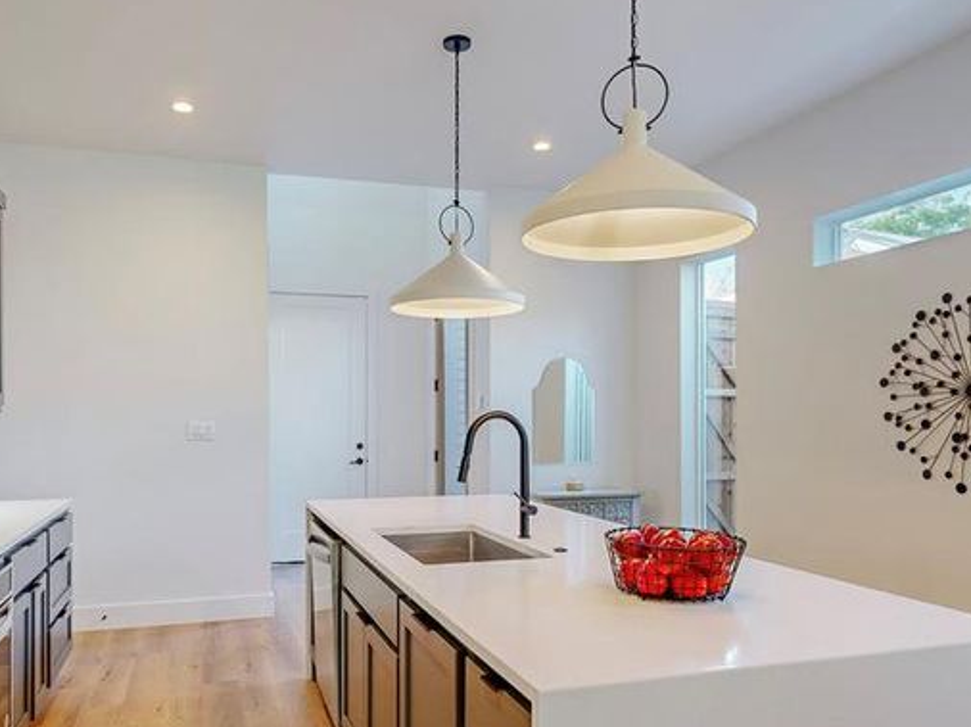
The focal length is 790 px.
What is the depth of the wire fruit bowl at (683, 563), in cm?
177.9
